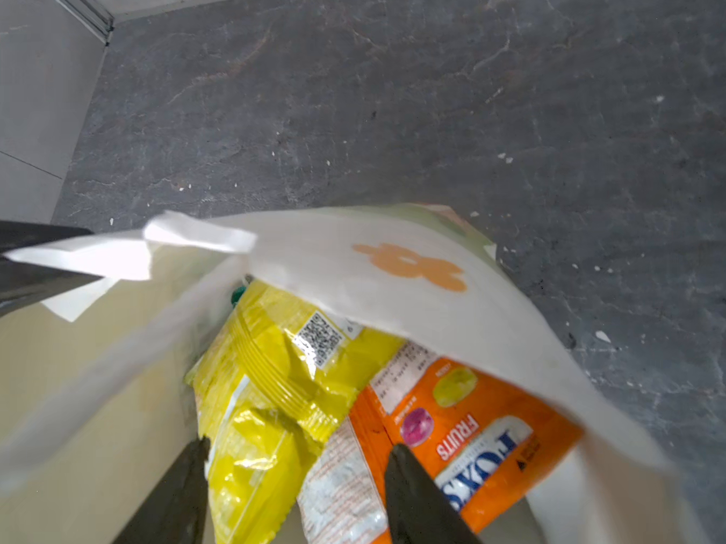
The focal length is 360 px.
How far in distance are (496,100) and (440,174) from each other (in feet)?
0.259

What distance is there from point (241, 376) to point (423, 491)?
0.322 ft

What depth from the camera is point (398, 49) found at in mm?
385

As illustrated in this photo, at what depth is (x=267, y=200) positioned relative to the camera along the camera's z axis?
395mm

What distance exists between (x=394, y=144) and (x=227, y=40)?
0.296m

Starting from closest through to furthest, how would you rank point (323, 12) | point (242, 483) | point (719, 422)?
point (242, 483) < point (719, 422) < point (323, 12)

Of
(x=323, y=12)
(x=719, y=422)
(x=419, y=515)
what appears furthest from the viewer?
(x=323, y=12)

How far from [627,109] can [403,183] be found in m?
0.176

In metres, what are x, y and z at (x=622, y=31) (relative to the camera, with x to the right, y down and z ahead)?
(0.208, -0.186, 0.334)

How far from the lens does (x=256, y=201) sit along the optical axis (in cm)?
39.9

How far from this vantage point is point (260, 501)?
133 mm

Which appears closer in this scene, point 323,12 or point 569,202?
point 569,202

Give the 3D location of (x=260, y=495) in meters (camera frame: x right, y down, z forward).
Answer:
(-0.039, 0.078, 0.134)

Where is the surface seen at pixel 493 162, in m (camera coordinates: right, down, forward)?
(0.110, -0.091, 0.340)

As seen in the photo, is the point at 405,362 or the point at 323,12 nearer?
the point at 405,362

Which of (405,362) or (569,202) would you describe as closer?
(405,362)

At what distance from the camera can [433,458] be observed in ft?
0.488

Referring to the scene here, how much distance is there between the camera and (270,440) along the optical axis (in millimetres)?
137

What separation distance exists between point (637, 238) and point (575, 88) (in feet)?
0.415

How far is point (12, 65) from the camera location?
1.541 feet

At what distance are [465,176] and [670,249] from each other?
146 millimetres

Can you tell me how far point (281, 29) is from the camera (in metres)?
0.434

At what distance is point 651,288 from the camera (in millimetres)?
298
